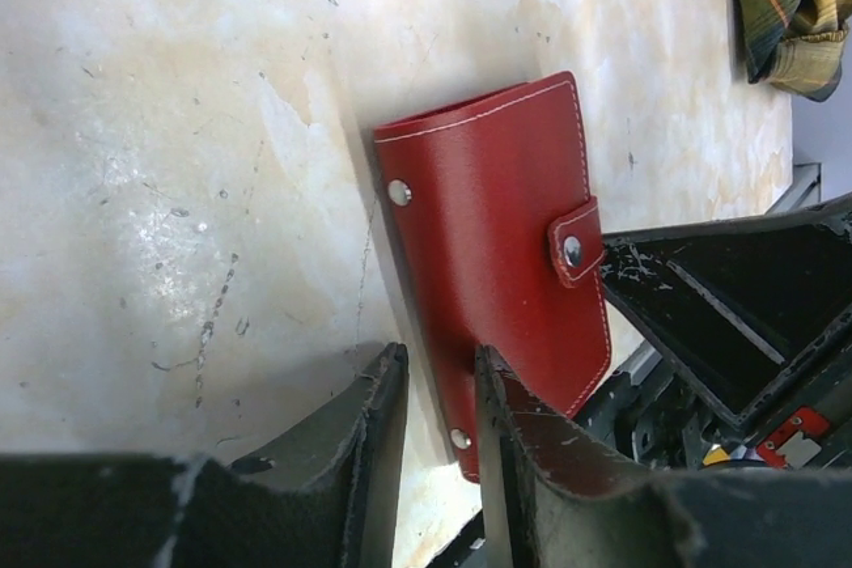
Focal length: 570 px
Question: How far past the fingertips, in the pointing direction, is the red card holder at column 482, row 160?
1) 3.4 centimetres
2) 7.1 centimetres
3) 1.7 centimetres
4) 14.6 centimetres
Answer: 1)

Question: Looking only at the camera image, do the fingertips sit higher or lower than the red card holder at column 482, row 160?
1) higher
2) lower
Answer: 2)

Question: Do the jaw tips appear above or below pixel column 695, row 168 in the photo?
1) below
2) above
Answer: 1)

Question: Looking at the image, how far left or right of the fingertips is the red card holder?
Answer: right by 1.2 centimetres

